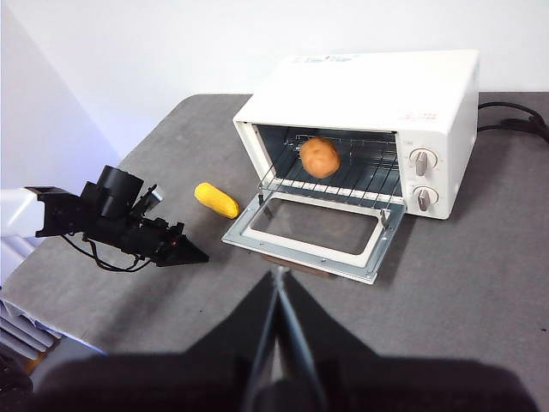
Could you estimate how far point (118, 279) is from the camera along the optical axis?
77.9 centimetres

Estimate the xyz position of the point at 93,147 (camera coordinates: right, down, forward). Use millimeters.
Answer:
(-837, -256, 1726)

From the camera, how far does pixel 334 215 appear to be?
28.76 inches

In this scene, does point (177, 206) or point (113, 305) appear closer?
point (113, 305)

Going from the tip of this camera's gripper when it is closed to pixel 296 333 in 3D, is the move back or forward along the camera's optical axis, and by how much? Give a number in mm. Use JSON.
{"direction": "back", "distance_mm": 43}

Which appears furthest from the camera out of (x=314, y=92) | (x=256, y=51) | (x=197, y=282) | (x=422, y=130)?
(x=256, y=51)

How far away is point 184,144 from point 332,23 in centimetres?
49.2

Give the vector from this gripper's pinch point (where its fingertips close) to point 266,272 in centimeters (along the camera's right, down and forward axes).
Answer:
(-2.7, 9.5, 55.5)

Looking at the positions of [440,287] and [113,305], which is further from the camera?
[113,305]

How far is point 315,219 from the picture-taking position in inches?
29.05

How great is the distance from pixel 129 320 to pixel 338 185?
452 millimetres

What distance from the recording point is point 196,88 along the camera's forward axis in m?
1.251

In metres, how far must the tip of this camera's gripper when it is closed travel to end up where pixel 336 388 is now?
0.075

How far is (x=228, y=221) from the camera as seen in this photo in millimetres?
803

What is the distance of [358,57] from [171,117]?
0.698m

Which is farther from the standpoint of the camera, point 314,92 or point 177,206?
point 177,206

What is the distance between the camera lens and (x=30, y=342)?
1.539 meters

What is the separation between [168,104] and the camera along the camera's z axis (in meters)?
1.371

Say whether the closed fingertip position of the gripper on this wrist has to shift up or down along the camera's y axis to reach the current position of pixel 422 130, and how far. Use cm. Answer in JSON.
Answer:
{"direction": "up", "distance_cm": 12.4}

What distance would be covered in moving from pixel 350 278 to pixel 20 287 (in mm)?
729

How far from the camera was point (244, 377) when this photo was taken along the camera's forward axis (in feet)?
0.221

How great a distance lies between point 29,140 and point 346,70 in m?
1.384

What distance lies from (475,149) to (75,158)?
1566 mm

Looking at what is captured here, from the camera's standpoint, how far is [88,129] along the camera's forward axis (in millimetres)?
1694

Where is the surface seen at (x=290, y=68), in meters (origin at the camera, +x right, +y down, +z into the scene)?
(0.017, -0.263, 0.744)

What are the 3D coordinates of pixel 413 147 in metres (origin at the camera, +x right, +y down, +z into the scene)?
(0.183, -0.080, 0.538)

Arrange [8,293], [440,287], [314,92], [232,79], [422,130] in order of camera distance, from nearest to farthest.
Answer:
[422,130]
[440,287]
[314,92]
[8,293]
[232,79]
